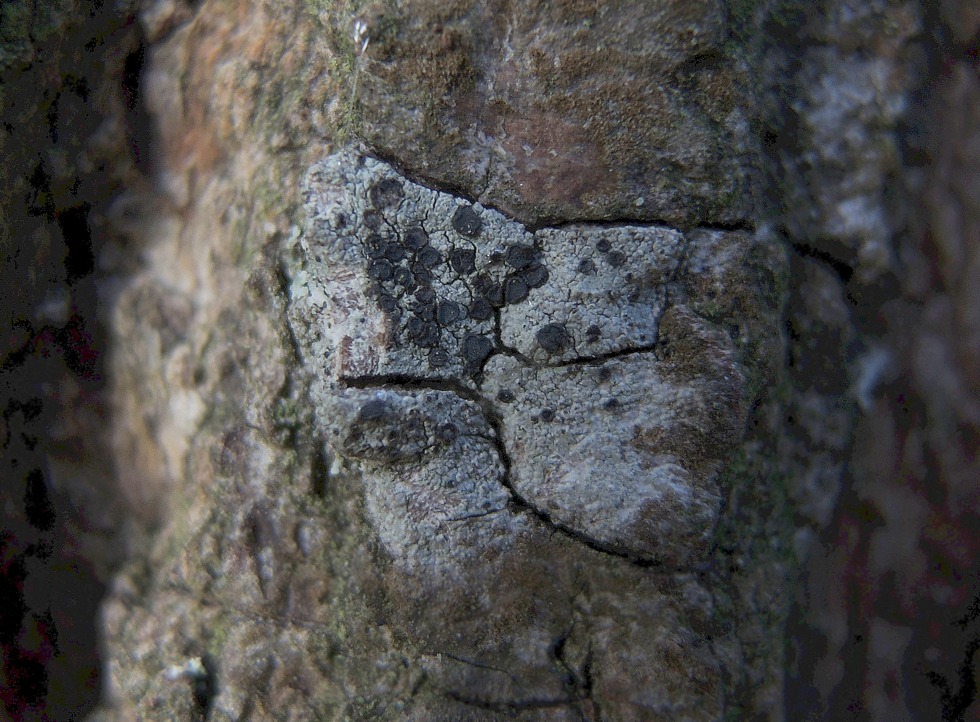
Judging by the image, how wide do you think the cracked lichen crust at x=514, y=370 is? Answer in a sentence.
Edge to edge, the cracked lichen crust at x=514, y=370 spans 1.4 cm.

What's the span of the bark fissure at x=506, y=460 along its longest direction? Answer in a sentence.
Along its longest axis, the bark fissure at x=506, y=460 measures 1.2 cm.

